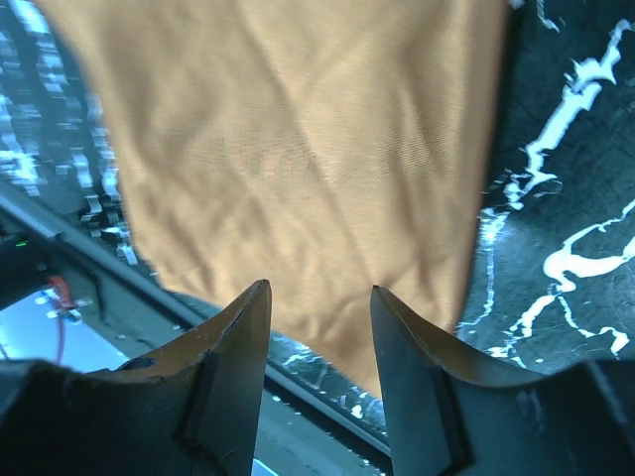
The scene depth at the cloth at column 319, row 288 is 0.231 metres.
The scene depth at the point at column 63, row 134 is 0.300 metres.
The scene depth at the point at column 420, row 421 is 0.075 metres.
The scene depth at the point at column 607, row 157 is 0.132 metres.
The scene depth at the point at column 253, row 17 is 0.172 metres.
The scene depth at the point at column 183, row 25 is 0.194 metres.
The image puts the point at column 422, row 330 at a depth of 0.095 metres.
